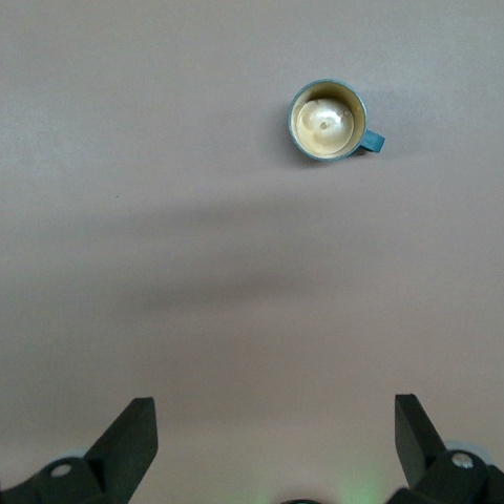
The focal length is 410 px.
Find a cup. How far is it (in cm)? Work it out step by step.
Location: (328, 110)
Endpoints: (289, 127), (366, 112)
Span in pixels = √((366 − 289)² + (127 − 112)²) = 78 px
Actual span ≈ 9.2 cm
Distance = focal length × actual span / span in pixels = 410 × 9.2 / 78 = 48.4 cm
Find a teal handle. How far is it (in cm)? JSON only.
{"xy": [372, 141], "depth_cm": 48.4}
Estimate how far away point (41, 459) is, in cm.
65.6
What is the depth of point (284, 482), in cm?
65.1
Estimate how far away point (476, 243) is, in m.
0.54
